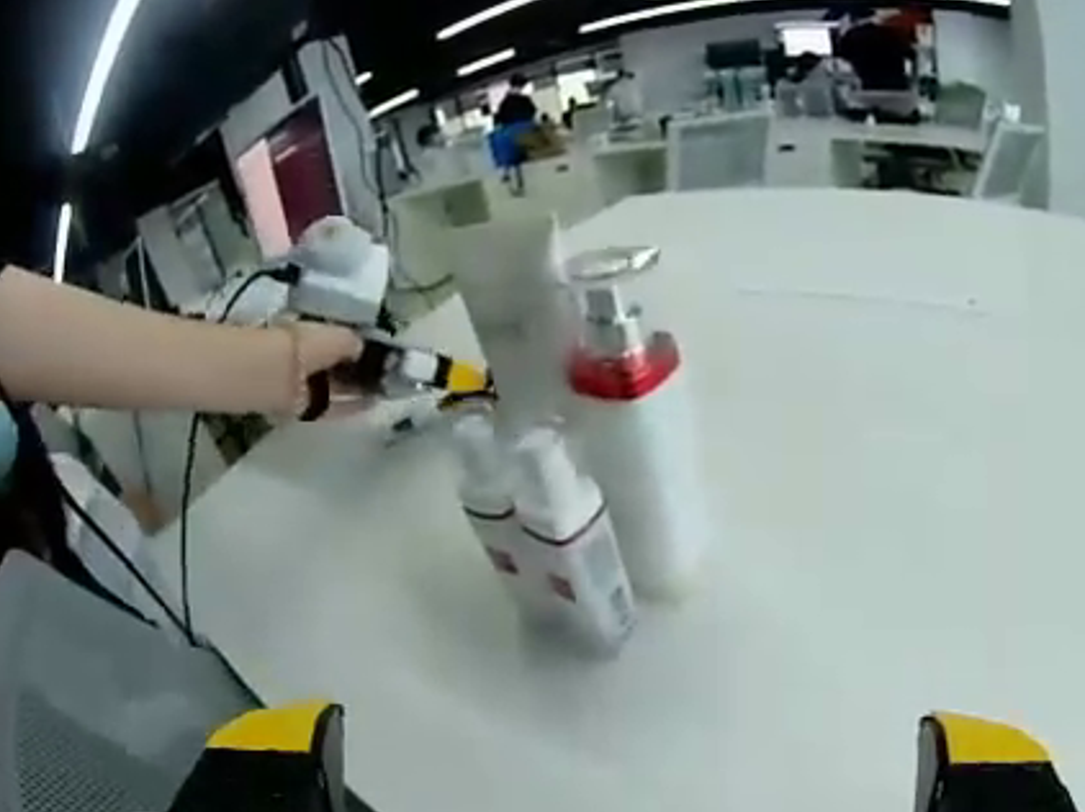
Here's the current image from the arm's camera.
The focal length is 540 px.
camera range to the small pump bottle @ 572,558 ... 0.210 m
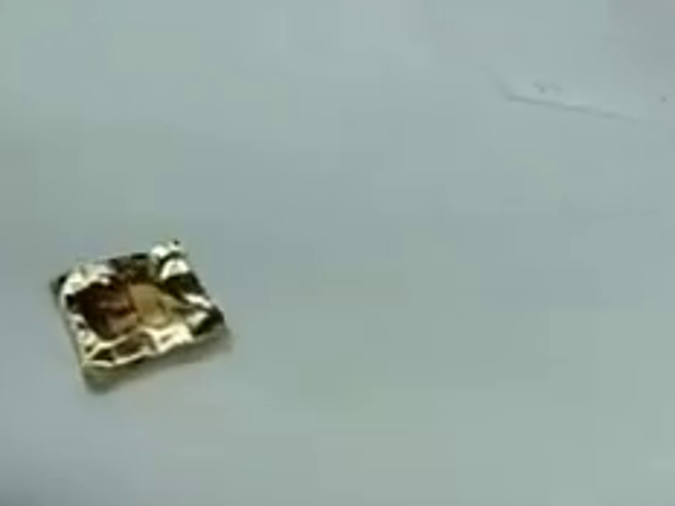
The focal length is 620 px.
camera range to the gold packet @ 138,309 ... 0.260 m
